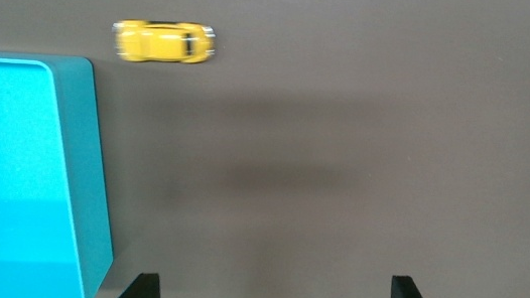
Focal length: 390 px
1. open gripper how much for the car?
45 mm.
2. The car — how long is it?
117 mm.
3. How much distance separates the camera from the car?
466 mm.
